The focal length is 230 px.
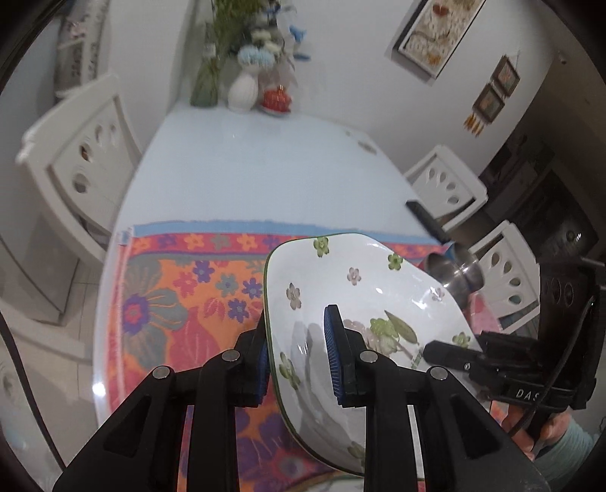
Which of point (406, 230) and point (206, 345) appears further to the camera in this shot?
point (406, 230)

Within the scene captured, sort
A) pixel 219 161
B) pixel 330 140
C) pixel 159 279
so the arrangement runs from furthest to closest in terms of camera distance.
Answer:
pixel 330 140 → pixel 219 161 → pixel 159 279

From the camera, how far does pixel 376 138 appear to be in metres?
0.94

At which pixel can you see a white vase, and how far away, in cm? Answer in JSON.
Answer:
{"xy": [242, 90], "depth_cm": 55.5}

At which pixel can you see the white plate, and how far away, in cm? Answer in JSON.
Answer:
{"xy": [363, 302], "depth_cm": 17.3}

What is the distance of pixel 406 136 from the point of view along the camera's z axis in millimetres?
950

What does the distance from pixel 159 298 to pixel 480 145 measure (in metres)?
1.73

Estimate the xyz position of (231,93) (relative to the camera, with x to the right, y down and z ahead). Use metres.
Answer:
(-0.207, -0.482, 0.562)

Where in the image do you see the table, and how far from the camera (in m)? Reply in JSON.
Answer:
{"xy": [245, 181], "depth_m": 0.405}

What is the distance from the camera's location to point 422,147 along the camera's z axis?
3.343 feet

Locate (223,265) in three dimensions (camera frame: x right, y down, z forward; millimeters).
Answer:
(-95, 16, 278)

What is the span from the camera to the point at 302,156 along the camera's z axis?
1.794 ft

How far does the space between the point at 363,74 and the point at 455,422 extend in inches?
38.66

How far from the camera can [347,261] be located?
0.579ft

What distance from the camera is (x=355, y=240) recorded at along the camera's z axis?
18.3cm

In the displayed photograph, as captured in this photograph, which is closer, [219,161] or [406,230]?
[219,161]

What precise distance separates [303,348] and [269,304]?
33 mm

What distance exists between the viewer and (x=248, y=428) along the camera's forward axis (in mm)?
175

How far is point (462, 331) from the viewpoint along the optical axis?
6.65 inches

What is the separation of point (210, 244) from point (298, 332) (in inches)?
8.37
